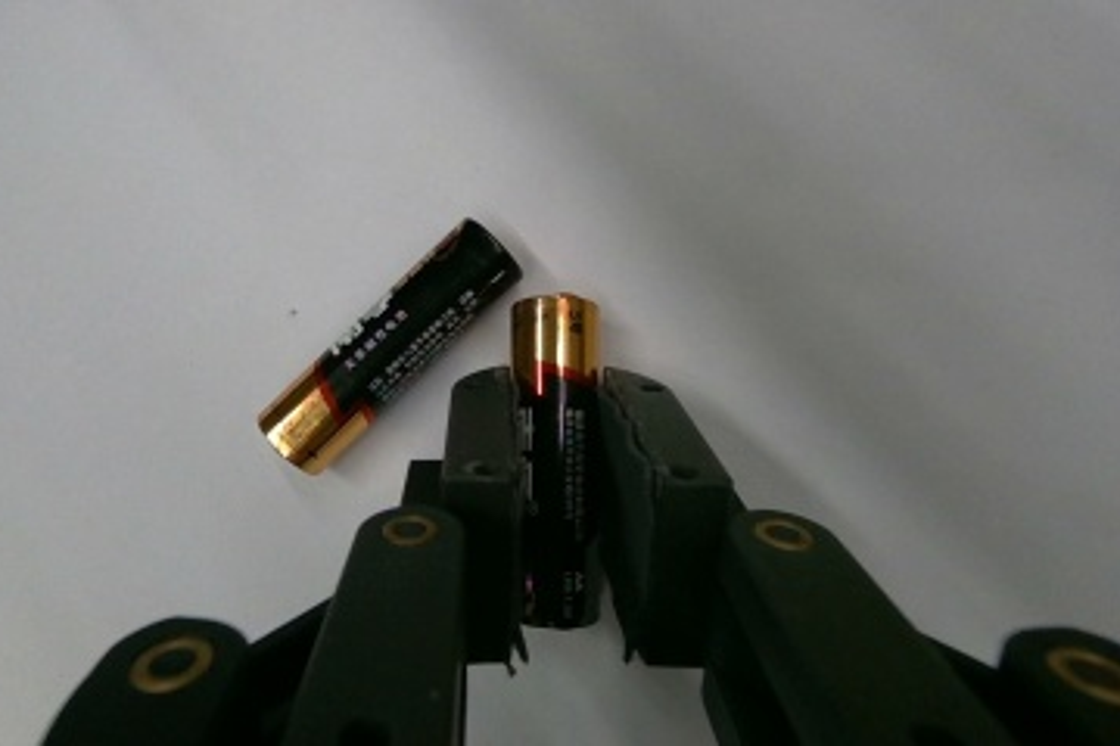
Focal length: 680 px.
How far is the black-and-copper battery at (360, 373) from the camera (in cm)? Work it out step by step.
True size ≈ 4.9 cm
Opposite edges: (279, 453), (497, 240)
Size in the image = √((497 − 279)² + (453 − 240)²) = 305 px
Distance = focal length × true size ÷ size in the image = 680 × 4.9 ÷ 305 = 10.9 cm
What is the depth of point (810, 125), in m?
0.115
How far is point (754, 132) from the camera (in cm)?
11.6
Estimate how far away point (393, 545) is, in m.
0.066
